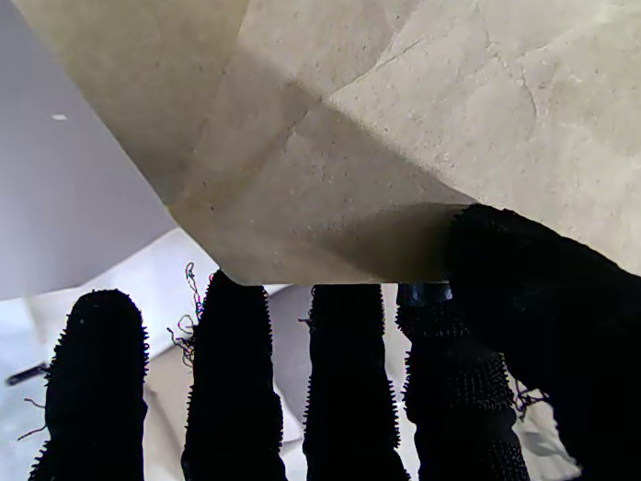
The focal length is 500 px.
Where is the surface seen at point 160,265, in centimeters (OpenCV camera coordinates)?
(-22.7, 3.5, 73.2)

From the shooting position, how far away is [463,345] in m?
0.10

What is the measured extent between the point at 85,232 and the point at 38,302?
0.28 m

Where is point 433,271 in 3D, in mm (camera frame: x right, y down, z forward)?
(24, 6, 103)

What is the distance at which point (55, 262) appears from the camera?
56.1 cm

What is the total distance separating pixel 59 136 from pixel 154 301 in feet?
1.47

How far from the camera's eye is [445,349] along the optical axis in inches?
4.10

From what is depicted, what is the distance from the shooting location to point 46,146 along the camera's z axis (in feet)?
1.10

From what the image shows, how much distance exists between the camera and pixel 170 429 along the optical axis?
0.77 meters

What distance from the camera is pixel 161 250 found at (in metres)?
0.73

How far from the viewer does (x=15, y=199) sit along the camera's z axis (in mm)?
382

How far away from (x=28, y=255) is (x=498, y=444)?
0.51 m

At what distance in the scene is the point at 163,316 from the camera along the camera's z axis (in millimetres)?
744

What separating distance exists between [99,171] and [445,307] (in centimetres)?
36.6

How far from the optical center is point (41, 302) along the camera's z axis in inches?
29.05

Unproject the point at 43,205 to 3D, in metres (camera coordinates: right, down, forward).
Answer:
(-0.221, -0.028, 0.415)
